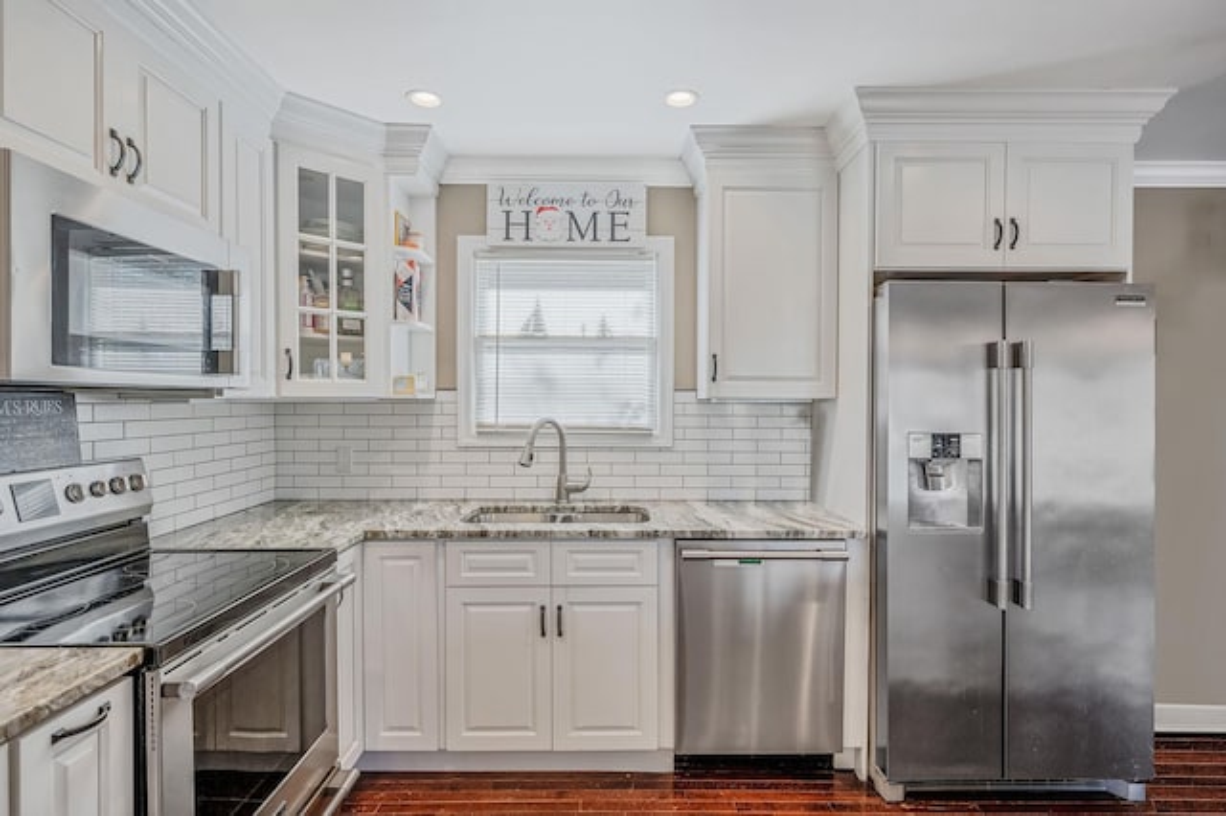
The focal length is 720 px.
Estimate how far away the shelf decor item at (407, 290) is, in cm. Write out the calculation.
Opposite edges: (408, 258), (405, 321)
True span ≈ 26.1 cm
Span in the image = √((408 - 405)² + (321 - 258)²) = 63 px
Distance from the camera = focal length · true span / span in the image = 720 · 26.1 / 63 = 298.3 cm
